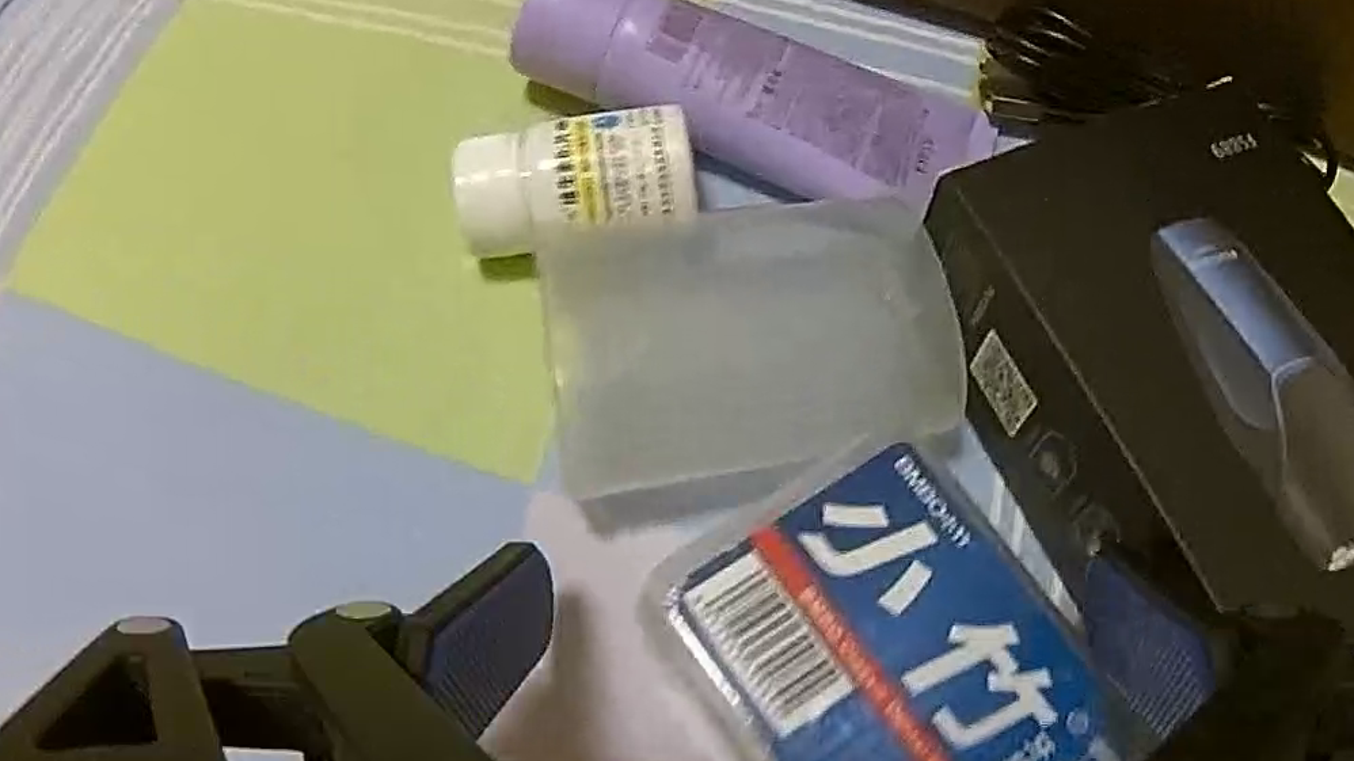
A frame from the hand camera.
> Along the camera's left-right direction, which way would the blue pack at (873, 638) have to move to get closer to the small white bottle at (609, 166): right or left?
Left.
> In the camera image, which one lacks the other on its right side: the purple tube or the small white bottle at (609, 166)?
The purple tube.
